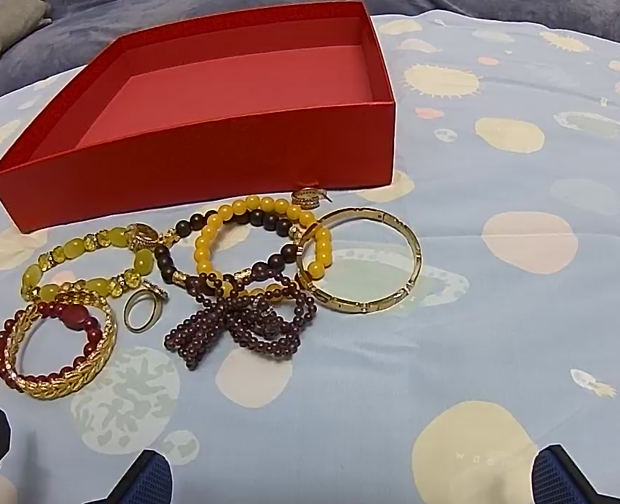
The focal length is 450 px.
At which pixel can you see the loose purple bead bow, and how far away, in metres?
[242,326], 0.176 metres

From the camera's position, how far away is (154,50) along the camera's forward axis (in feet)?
1.32

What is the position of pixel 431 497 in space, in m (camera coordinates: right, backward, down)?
(0.038, -0.124, 0.078)

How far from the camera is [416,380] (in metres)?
0.15

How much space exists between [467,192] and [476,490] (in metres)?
0.16

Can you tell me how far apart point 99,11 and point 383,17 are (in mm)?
947

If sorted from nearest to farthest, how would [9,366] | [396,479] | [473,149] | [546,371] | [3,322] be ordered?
[396,479] → [546,371] → [9,366] → [3,322] → [473,149]

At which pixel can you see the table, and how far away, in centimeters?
(603,308), 16.7 centimeters

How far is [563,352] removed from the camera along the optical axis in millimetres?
155

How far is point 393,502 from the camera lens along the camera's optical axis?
124 millimetres

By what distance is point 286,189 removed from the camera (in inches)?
9.44

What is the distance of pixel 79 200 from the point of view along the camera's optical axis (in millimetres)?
240

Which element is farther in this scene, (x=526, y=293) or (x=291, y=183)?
(x=291, y=183)

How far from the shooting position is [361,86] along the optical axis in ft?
1.09

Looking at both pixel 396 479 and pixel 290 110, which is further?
pixel 290 110

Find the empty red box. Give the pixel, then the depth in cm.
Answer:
(221, 135), 21.5 cm

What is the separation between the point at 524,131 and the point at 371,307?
0.18 m

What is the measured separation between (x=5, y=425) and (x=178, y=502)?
0.07 m

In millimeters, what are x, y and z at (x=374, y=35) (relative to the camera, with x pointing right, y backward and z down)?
(41, -288, -154)

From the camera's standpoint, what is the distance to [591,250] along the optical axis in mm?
193
